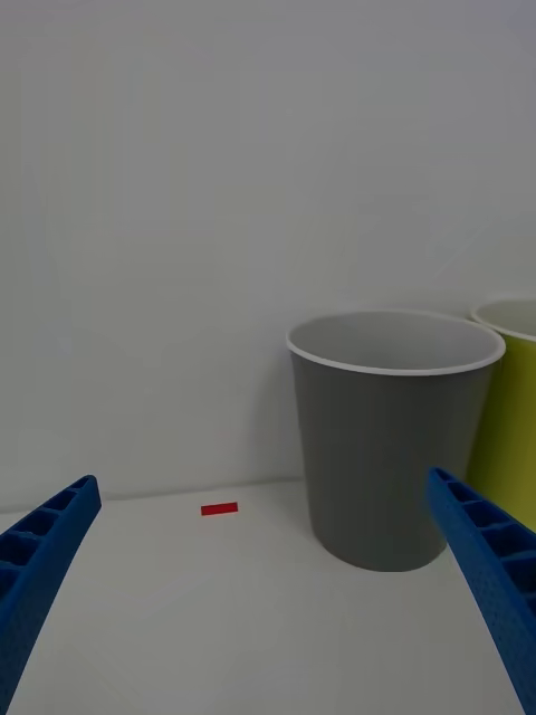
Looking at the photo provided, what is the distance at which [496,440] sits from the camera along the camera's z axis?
0.485 m

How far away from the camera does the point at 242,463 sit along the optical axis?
57.1cm

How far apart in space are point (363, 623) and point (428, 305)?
356mm

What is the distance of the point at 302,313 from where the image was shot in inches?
20.35

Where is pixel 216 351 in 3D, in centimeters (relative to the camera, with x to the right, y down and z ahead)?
(-5.9, -1.0, 51.6)

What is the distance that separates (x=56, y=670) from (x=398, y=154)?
1.919ft

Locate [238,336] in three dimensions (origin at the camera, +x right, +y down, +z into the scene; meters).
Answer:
(-0.033, -0.027, 0.514)

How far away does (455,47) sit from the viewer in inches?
17.69

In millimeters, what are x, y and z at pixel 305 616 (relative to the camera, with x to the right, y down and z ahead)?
(36, 234, 398)

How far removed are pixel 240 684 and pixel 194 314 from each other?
0.350 m

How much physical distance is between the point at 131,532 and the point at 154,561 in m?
0.059

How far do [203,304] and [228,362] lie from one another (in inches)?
2.97

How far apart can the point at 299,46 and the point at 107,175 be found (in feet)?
0.749

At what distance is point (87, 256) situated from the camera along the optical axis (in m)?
0.460

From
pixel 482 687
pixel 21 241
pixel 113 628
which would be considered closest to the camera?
pixel 482 687

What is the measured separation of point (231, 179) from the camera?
0.456 metres

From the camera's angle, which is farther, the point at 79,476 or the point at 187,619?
the point at 79,476

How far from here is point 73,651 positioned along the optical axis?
0.372 meters

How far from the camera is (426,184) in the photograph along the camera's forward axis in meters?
0.489

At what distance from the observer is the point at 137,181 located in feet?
1.455

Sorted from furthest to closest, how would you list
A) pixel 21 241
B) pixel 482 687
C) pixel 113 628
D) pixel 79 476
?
pixel 79 476, pixel 21 241, pixel 113 628, pixel 482 687

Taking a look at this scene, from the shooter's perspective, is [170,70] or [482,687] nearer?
[482,687]

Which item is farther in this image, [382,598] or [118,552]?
[118,552]
